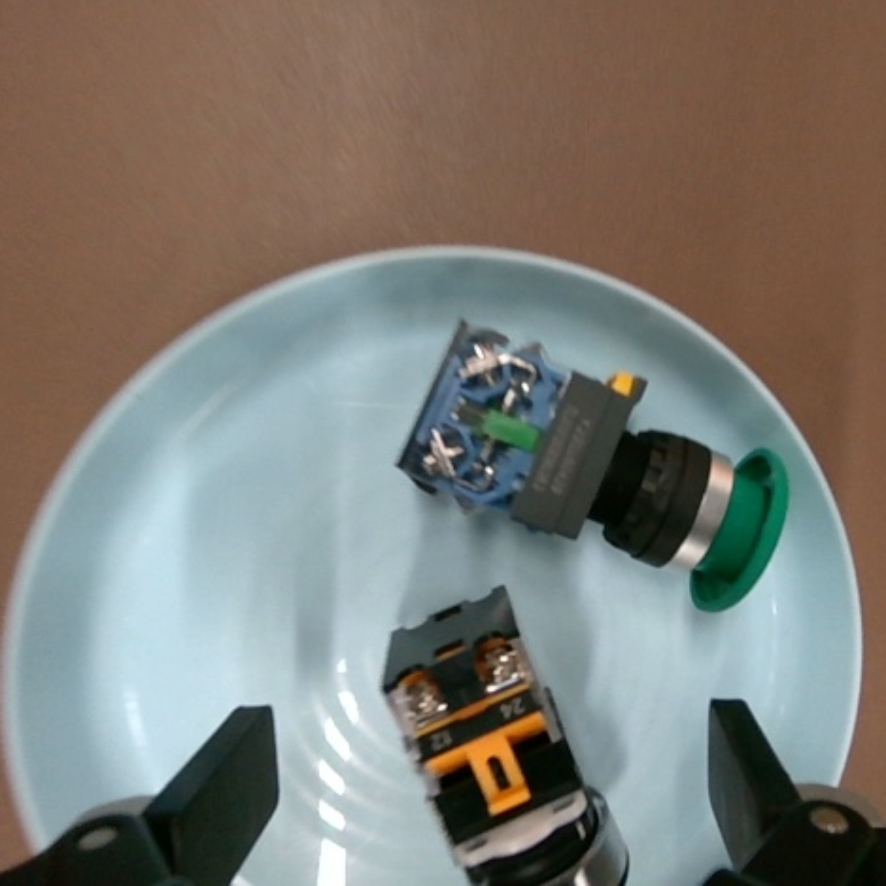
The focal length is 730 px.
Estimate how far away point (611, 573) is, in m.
0.18
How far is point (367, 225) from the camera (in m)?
0.17
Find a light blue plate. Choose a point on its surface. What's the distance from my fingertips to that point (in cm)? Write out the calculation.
Where the fingertips would meet: at (496, 717), depth ≈ 16.4 cm
Light blue plate: at (231, 546), depth ≈ 16.6 cm
Forward = object depth - fingertip depth = 16.6 - 16.4 = 0.2 cm
Right of the fingertips ≈ -6.1 cm
Down from the fingertips ≈ -3.8 cm
Straight-line distance = √(forward² + right² + down²) = √(0.2² + (-6.1)² + (-3.8)²) = 7.2 cm
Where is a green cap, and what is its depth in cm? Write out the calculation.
Position in the image: (735, 560)
Edge pixels: (712, 611), (777, 456)
Apparent size = √((777 - 712)² + (611 - 456)²) = 168 px
Physical size ≈ 3.6 cm
Depth = focal length × physical size / apparent size = 730 × 3.6 / 168 = 15.6 cm
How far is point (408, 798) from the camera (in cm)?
17.5
